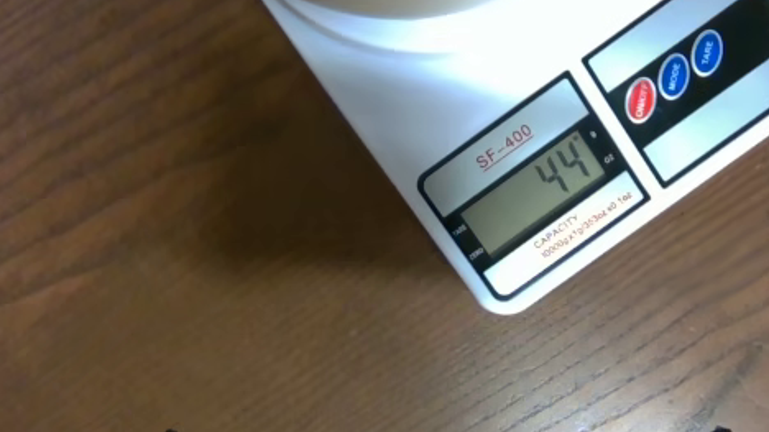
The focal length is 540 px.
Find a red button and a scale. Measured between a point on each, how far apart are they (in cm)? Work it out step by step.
Red button: pixel (641, 96), depth ≈ 19.1 cm
Scale: pixel (551, 105), depth ≈ 19.0 cm
Difference across the image ≈ 3.3 cm
Depth difference = 19.1 − 19.0 = 0.1 cm
Straight-line distance = √(difference across the image² + depth difference²) = √(3.3² + 0.1²) = 3.3 cm
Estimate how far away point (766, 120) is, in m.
0.194
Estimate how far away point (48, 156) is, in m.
0.215
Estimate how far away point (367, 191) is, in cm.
21.4
